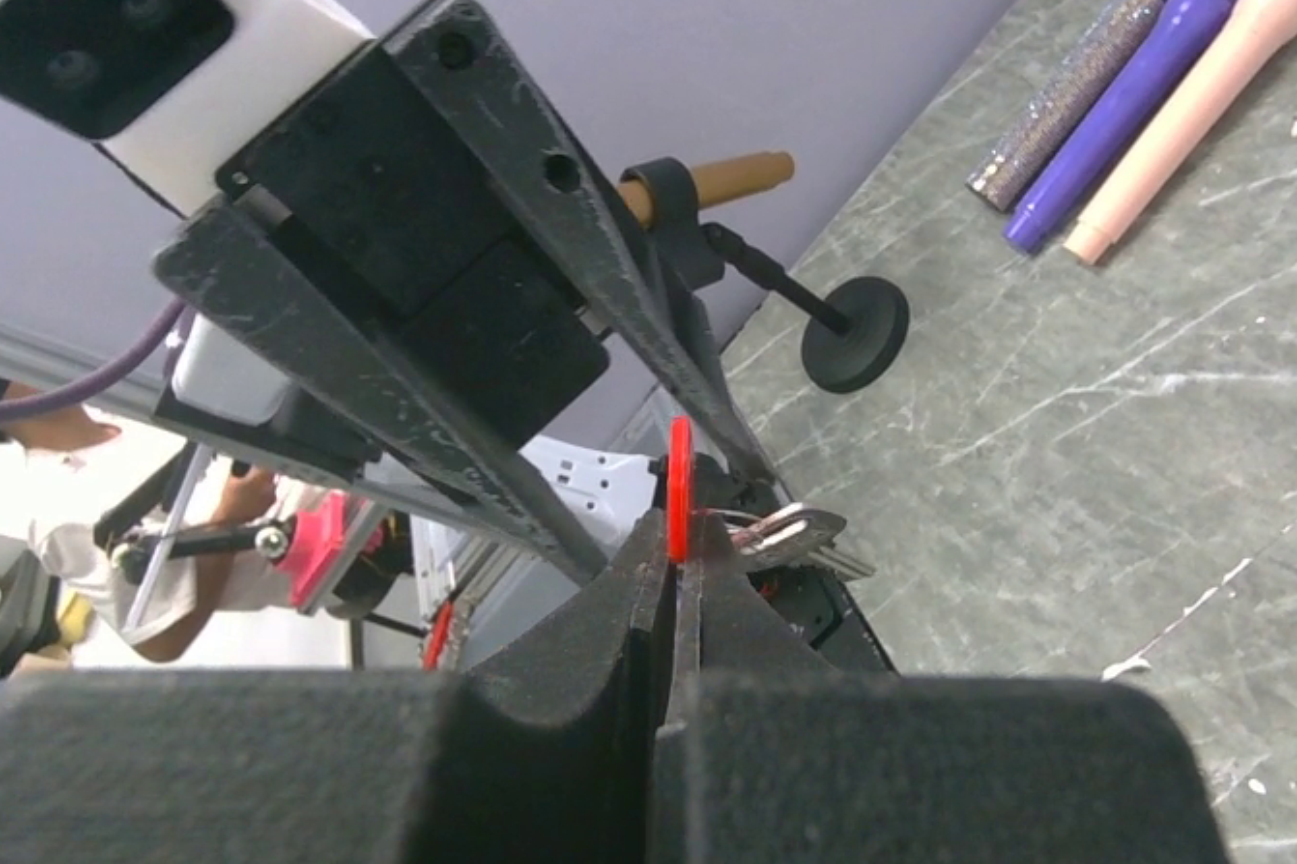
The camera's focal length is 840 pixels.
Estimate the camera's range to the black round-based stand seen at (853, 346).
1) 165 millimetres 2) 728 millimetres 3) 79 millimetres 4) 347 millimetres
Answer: 2
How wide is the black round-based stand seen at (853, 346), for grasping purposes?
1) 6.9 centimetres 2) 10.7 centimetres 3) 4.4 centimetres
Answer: 2
